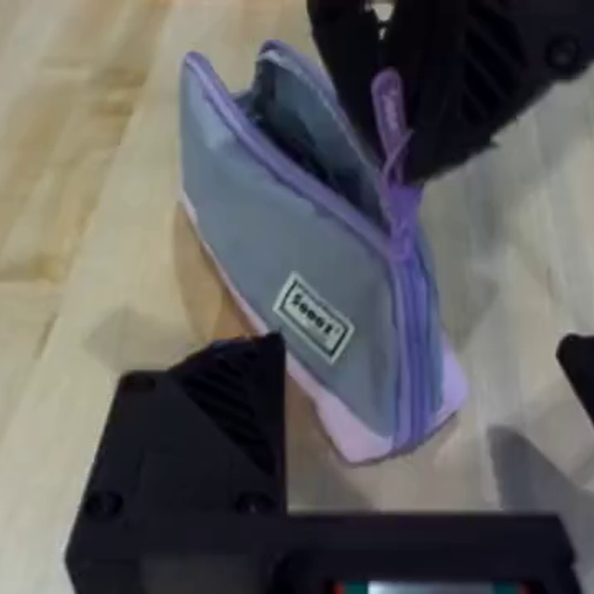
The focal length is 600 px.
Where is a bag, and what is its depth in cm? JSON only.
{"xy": [301, 212], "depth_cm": 24.8}
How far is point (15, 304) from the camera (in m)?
0.34
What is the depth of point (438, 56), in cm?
15.7
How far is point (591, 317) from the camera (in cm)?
32.2
